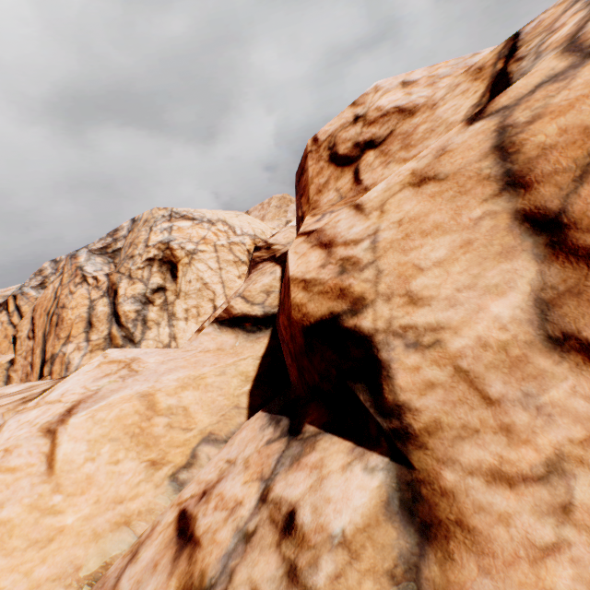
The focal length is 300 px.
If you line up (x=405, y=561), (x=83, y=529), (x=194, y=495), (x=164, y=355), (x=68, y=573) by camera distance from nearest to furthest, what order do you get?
(x=405, y=561)
(x=194, y=495)
(x=68, y=573)
(x=83, y=529)
(x=164, y=355)

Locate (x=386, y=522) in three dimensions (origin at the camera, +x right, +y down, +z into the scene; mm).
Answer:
(604, 1496, 1942)

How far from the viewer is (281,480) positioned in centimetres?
260

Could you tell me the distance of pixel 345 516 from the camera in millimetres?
2016

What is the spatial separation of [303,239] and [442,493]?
10.8ft

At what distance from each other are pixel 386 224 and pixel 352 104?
4637 millimetres

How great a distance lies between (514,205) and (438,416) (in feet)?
5.80

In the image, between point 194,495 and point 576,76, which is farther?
point 194,495

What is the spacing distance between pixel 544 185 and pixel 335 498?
2.87 meters

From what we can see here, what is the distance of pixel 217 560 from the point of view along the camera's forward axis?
7.58 feet

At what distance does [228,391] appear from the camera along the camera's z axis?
556 centimetres

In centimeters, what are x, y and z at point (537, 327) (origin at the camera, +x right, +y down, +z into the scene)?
(167, 22, 203)

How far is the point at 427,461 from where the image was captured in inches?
82.2

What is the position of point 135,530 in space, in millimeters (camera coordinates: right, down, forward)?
(-2113, 3111, 3896)

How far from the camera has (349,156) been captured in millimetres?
5754

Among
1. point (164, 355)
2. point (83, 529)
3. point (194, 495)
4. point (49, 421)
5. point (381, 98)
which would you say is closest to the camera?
point (194, 495)

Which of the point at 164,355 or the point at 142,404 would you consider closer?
the point at 142,404

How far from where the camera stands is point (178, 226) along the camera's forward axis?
19109 millimetres

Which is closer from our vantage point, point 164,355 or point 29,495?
point 29,495

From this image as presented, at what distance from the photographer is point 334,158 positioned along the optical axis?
19.9ft

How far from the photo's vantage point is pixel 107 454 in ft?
14.9

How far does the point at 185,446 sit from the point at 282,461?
267cm

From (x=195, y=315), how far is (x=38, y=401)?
1123cm
